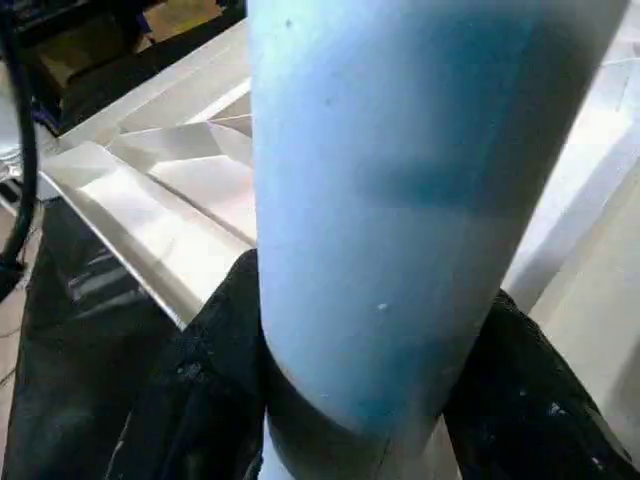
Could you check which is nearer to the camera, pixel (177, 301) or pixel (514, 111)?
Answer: It's pixel (514, 111).
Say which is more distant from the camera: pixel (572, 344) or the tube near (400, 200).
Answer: Pixel (572, 344) sits farther back.
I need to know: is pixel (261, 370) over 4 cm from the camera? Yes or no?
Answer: yes
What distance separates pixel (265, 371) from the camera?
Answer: It's about 8 cm away.
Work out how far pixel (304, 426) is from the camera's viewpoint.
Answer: Roughly 8 cm from the viewpoint.
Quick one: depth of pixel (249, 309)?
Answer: About 8 cm from the camera.
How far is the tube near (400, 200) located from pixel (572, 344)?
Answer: ~20 cm
